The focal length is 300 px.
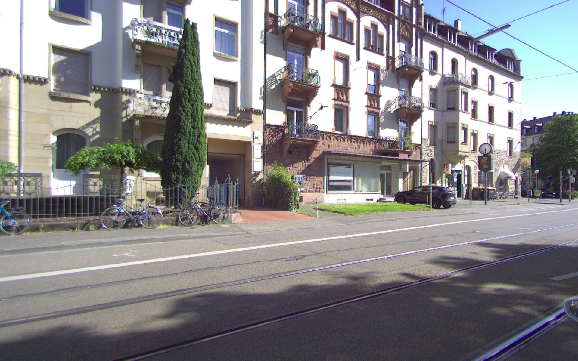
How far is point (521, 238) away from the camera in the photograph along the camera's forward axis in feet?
28.1

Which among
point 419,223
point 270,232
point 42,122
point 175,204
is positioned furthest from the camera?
point 42,122

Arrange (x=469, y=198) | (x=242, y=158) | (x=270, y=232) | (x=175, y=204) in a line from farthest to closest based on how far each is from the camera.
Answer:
(x=469, y=198) > (x=242, y=158) > (x=175, y=204) > (x=270, y=232)

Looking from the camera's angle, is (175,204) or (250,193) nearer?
(175,204)

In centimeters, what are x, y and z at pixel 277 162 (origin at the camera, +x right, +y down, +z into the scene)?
(-81, -114, 1787)

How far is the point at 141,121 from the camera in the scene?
14.9m

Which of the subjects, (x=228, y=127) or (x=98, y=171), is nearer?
(x=98, y=171)

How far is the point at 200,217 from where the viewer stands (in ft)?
35.4

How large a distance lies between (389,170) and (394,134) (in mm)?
3098

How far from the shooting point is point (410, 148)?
2682 centimetres

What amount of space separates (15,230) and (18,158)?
22.0 ft

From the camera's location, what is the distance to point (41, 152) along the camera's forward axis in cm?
1314

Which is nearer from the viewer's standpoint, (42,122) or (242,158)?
(42,122)

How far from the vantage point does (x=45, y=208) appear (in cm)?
1044

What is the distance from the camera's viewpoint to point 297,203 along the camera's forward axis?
1699 centimetres

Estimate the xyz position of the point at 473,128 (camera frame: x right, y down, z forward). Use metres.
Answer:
(20.31, -5.85, 32.98)

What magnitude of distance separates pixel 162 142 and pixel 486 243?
35.4 feet

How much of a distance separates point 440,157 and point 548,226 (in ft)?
63.9

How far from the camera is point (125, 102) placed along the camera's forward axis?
14.5 m

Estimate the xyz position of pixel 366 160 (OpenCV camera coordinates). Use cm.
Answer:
(610, -175, 2395)

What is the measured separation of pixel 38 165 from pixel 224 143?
8854 millimetres

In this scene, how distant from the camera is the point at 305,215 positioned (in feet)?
44.9

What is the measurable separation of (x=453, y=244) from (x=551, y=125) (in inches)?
2257
